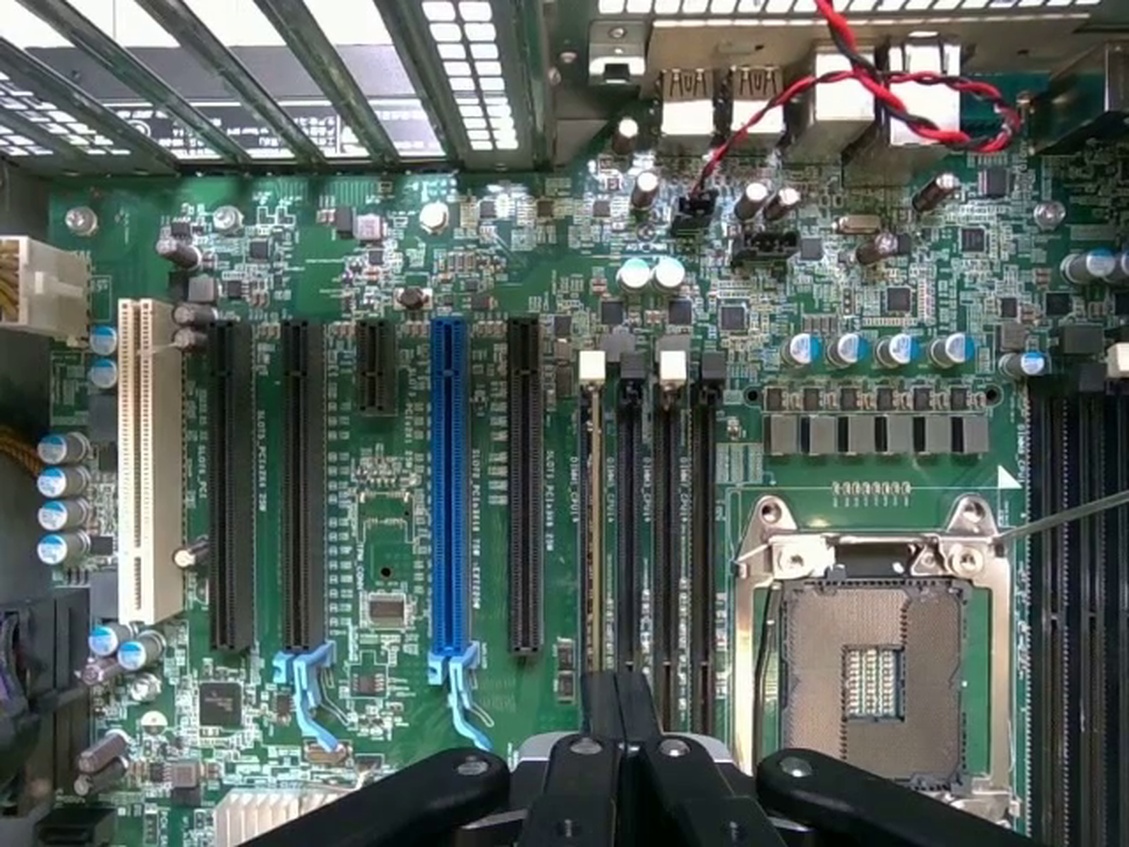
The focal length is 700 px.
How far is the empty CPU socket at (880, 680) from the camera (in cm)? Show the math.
Real size ≈ 4.9 cm
Opposite edges: (787, 678), (959, 683)
Size in pixels = √((959 - 787)² + (683 - 678)²) = 172 px
Distance from the camera = focal length · real size / size in pixels = 700 · 4.9 / 172 = 19.9 cm
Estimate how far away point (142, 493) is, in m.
0.183
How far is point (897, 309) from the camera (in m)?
0.194
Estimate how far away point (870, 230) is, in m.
0.194
